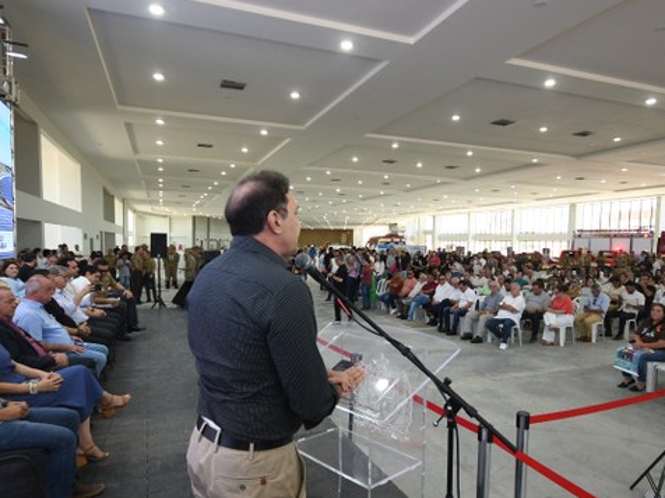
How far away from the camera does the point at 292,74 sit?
23.9ft

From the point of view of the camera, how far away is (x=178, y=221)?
45.7m

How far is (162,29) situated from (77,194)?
1028 cm

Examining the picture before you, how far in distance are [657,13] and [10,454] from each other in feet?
22.8

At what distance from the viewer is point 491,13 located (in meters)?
4.99

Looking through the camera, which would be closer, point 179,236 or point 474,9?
point 474,9

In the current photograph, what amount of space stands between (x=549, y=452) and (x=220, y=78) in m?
6.96

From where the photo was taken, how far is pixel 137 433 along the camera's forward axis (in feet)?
12.0

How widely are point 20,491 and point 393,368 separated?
2.47 m

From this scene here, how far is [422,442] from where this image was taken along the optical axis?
5.86 feet

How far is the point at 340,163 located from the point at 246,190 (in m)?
14.3

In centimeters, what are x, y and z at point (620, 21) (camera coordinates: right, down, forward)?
(336, -263, 531)

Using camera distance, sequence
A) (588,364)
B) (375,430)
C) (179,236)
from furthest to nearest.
1. (179,236)
2. (588,364)
3. (375,430)

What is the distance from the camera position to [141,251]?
1103 centimetres

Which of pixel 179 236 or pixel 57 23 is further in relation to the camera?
pixel 179 236

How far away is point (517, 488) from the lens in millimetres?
2221

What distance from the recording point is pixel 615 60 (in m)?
6.49

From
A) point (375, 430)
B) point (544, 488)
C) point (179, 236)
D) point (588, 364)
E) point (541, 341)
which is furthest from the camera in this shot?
point (179, 236)

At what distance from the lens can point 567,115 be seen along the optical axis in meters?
9.28

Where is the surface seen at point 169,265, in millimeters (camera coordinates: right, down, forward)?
(-4987, 559, 14298)

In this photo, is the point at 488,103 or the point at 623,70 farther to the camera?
the point at 488,103

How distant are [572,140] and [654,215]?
53.9ft

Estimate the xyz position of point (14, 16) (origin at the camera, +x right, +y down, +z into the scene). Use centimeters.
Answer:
(-346, -253, 529)
